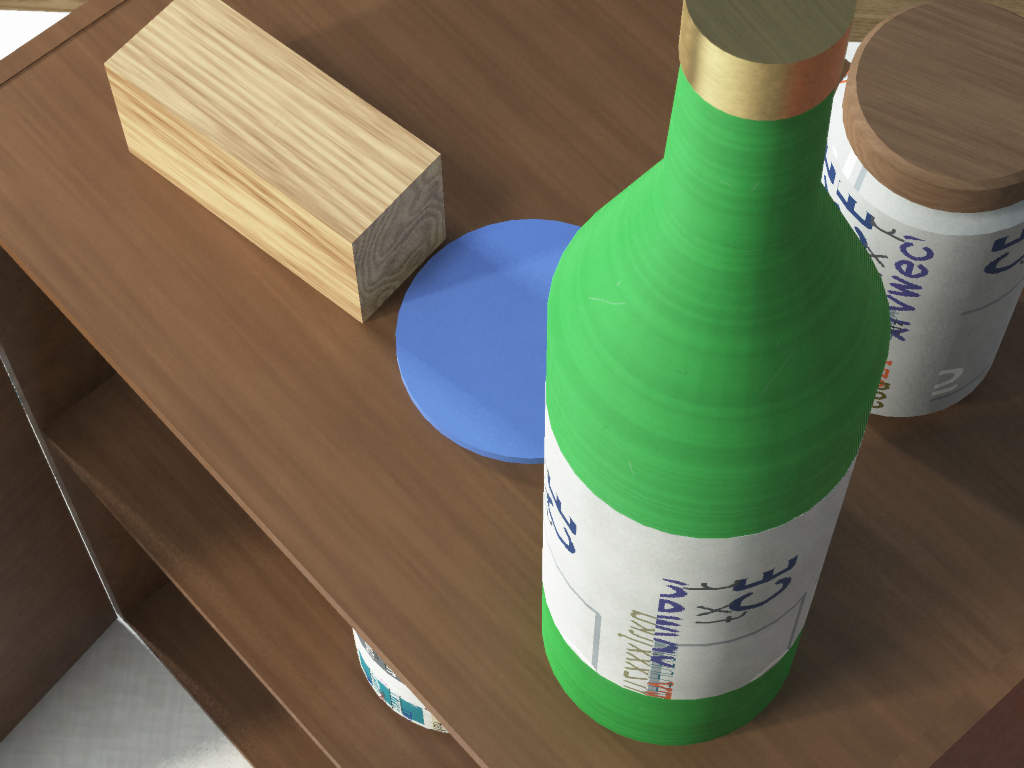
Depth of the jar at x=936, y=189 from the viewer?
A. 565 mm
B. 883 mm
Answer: A.
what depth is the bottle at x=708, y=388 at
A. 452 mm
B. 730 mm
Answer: A.
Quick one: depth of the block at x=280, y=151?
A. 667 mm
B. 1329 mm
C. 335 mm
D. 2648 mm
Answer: A.
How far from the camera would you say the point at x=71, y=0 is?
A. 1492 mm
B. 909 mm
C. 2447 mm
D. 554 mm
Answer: C.
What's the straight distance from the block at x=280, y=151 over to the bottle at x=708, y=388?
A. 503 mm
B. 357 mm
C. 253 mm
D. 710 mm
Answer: C.
